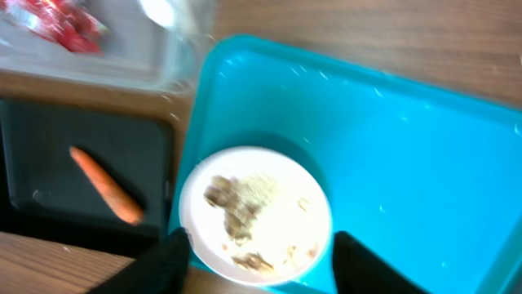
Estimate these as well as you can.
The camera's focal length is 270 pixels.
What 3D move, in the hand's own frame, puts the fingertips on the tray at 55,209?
In the end effector's frame, the offset from the fingertips to the tray at 55,209 is 30.3cm to the left, 17.8cm down and 23.3cm forward.
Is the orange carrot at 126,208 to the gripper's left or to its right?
Relative to my fingers, the orange carrot is on my left.
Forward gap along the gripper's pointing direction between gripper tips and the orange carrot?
Moving straight along its axis, the tool tip reaches the level of the orange carrot after 19.9cm.
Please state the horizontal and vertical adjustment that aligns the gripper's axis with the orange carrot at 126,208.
The sideways and vertical offset from the gripper's axis to the orange carrot at 126,208 is 17.4cm to the left and 14.7cm down.
